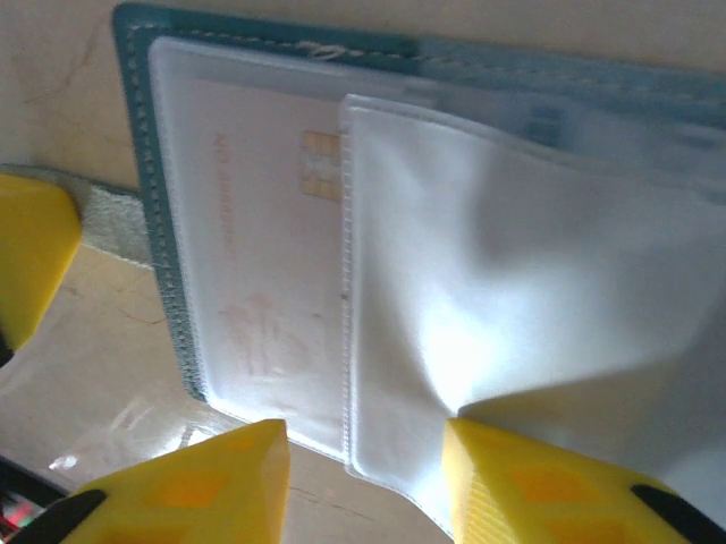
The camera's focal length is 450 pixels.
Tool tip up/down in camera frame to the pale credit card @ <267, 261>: up
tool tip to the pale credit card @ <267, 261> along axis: 0.020 meters
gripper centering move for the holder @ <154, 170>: left: 0.047 meters, then up: 0.049 meters
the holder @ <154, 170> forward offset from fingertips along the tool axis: 0.031 meters
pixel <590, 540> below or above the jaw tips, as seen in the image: below
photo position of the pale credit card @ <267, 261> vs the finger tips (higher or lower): higher
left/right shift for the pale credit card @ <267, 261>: left: 0.021 meters
